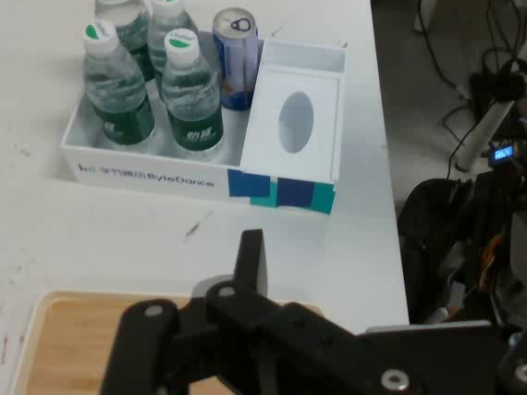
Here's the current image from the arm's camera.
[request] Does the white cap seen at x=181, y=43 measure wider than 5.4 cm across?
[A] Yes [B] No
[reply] [B]
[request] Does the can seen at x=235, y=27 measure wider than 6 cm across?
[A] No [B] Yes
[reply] [A]
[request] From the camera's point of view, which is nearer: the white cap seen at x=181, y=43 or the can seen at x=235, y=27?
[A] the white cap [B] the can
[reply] [A]
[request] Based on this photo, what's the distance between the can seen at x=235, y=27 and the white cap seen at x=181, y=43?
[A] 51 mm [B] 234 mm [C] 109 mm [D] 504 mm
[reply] [C]
